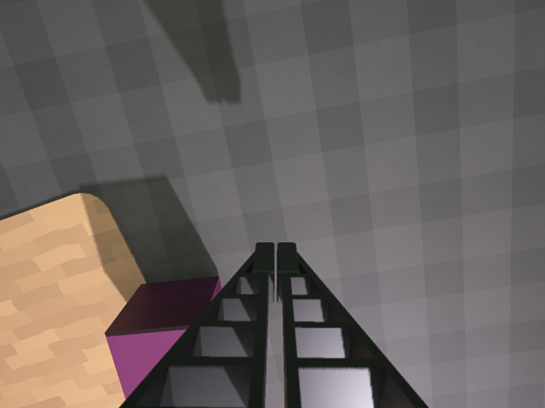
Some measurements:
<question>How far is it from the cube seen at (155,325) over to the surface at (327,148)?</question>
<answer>approx. 116 mm</answer>
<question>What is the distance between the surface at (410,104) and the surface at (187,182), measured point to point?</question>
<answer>approx. 117 mm</answer>
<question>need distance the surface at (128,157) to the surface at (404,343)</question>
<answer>approx. 188 mm</answer>
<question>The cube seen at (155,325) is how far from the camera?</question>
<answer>approx. 158 mm</answer>
